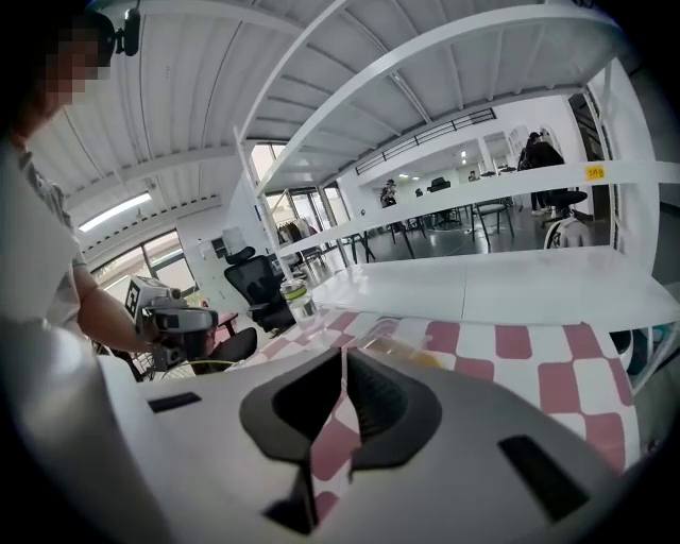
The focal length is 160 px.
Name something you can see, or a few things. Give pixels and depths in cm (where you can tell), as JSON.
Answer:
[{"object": "container", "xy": [397, 341]}, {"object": "bottle", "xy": [301, 302], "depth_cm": 39.1}]

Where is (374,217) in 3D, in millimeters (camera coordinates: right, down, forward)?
(96, -166, 477)

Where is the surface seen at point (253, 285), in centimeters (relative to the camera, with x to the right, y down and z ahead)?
(-88.9, 14.2, 146.7)

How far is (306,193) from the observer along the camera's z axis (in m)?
5.13

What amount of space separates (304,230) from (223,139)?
316.4 centimetres

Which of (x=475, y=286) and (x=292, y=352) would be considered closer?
(x=292, y=352)

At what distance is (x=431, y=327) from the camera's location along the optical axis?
0.31m

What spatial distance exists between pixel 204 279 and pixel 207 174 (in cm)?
203.9

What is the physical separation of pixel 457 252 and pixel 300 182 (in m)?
2.01

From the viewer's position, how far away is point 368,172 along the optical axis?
19.565 feet

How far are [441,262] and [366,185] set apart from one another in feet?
20.93

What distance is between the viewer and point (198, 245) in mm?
2627

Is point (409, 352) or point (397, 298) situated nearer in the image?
point (409, 352)

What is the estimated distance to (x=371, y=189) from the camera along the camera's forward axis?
6197 millimetres

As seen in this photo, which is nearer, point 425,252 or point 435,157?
point 425,252

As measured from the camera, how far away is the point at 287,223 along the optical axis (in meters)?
4.43

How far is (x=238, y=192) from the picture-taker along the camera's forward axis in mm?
3520

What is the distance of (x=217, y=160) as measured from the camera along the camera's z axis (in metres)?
1.78
